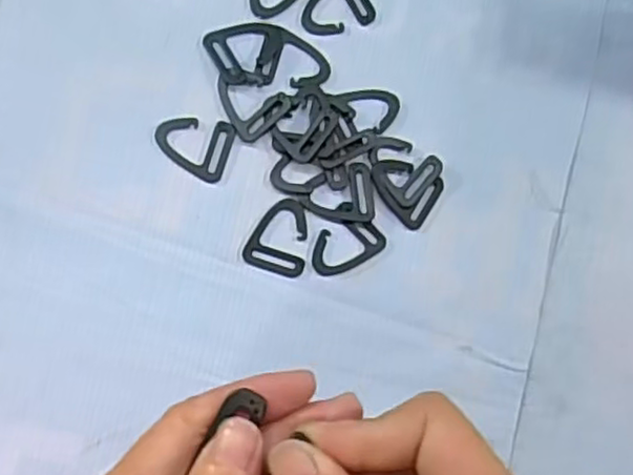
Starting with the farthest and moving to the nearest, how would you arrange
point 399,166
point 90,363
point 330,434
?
point 399,166 > point 90,363 > point 330,434

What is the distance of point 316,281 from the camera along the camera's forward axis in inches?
16.68

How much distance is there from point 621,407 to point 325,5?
11.95 inches

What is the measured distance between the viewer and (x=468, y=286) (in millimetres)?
439

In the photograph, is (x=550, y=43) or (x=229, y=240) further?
(x=550, y=43)

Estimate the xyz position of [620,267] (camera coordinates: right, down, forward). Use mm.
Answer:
(189, 19, 459)

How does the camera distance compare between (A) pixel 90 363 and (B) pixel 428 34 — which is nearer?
(A) pixel 90 363

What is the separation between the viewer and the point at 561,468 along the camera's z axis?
43.6 centimetres

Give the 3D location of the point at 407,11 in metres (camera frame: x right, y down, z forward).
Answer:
(0.057, -0.140, 0.452)

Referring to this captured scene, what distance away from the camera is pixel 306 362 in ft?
1.359

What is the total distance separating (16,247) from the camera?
39.8 cm

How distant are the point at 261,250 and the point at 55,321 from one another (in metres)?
0.123

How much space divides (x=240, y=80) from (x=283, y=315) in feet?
0.464

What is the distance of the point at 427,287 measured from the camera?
17.15 inches

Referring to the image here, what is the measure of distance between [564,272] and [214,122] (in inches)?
9.08

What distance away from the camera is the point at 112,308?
0.403 metres

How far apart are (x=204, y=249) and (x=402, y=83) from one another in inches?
6.23

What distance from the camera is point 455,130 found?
447 millimetres

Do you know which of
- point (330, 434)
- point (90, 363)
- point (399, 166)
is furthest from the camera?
point (399, 166)

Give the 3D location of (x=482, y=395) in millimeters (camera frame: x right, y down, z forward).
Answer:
(98, 94, 433)

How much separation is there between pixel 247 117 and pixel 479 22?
0.159 meters

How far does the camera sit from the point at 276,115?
0.427m

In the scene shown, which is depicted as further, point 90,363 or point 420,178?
point 420,178
